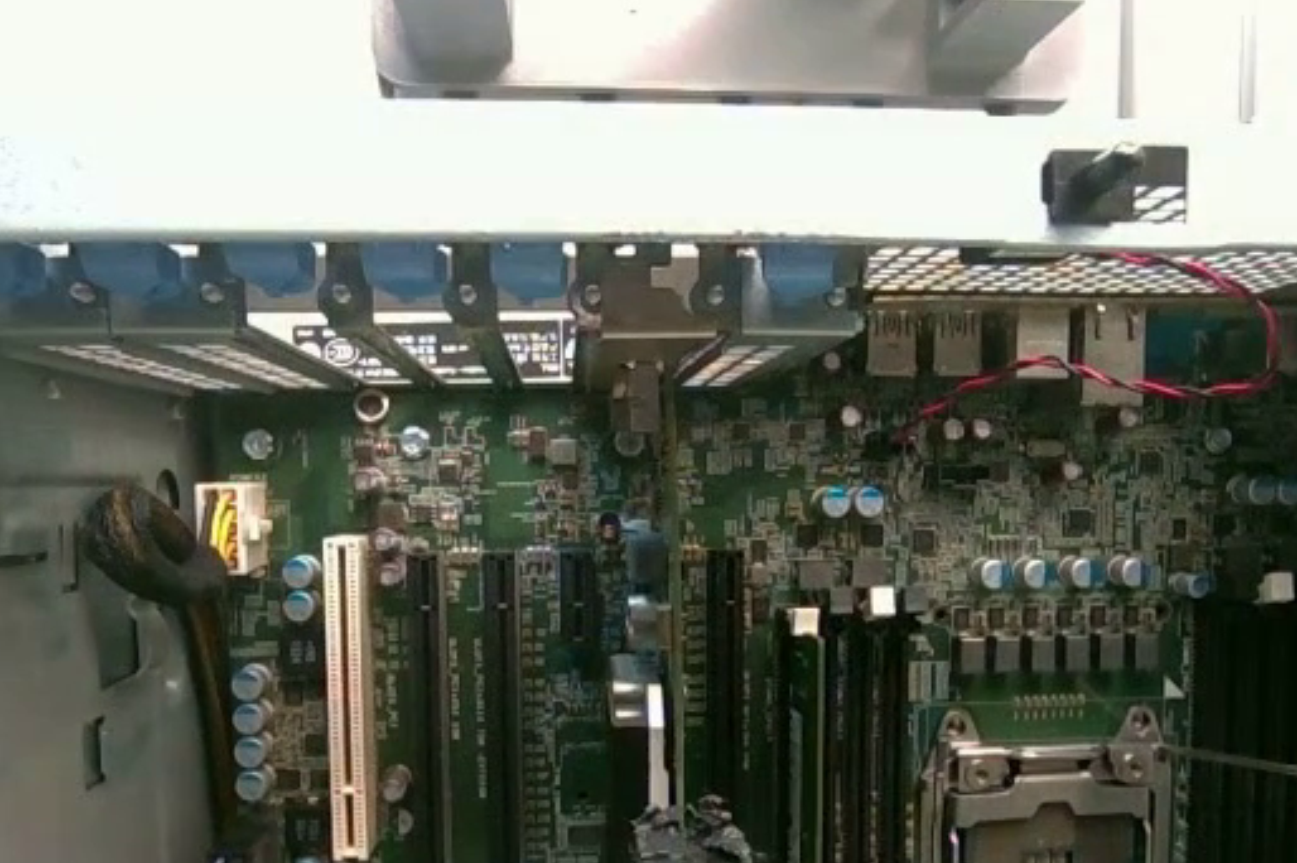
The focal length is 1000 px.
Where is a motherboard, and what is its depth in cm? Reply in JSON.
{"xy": [846, 609], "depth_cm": 26.3}
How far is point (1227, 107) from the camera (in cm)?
30.0
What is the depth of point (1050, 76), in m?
0.294
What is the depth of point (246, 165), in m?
0.119
